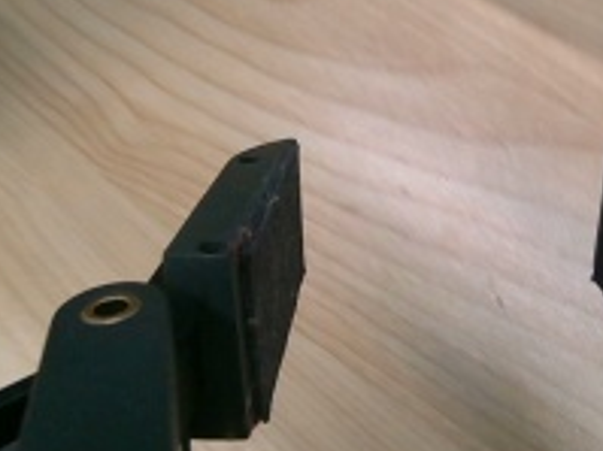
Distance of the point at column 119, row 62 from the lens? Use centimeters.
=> Approximately 20.9cm
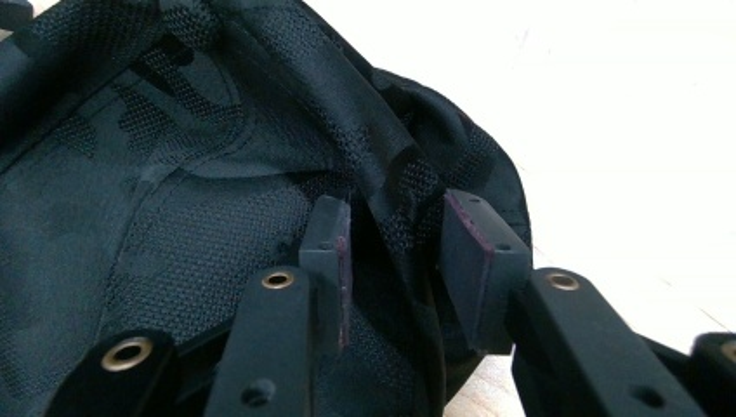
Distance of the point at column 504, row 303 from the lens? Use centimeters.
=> Approximately 7.3cm
